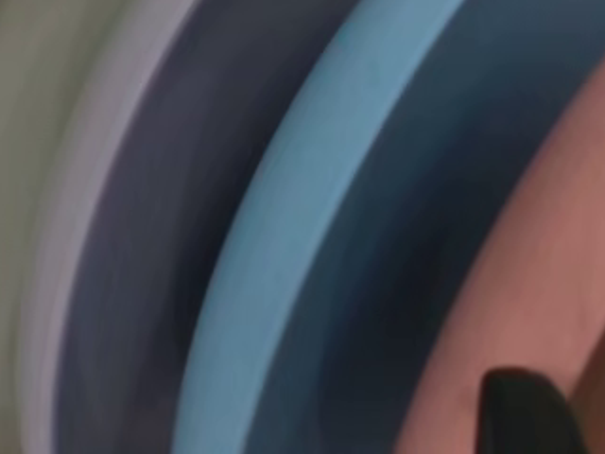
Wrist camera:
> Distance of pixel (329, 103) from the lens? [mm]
Maybe 165 mm.
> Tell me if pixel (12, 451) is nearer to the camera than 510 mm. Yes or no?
Yes
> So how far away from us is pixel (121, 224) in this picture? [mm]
Close to 189 mm.
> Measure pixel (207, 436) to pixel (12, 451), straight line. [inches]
Somewhere around 3.5 in.
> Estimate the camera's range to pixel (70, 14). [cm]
I'd estimate 21.9 cm.
